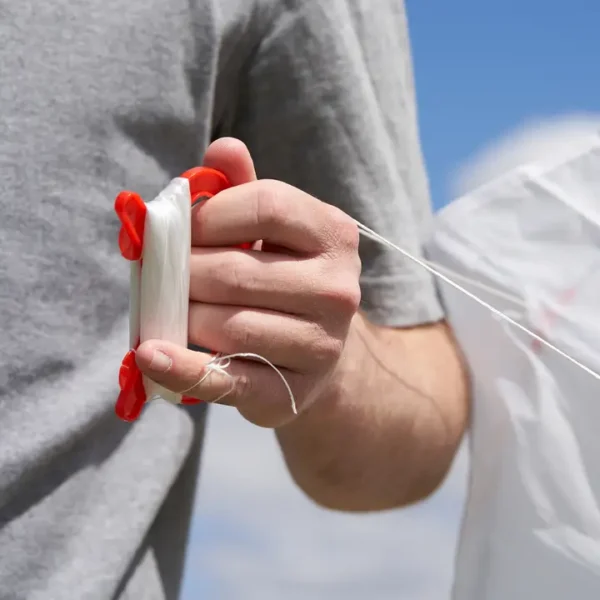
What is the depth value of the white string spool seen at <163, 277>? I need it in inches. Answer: roughly 15.9 in
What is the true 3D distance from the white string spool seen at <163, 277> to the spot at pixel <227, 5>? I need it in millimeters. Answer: roughly 204 mm
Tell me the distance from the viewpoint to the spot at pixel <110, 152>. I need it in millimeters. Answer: roughly 532 mm
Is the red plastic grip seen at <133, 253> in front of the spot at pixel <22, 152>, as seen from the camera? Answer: yes
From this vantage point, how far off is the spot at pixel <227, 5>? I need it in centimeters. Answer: roughly 55.5 cm
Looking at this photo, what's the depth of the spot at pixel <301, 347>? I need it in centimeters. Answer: roughly 42.4 cm
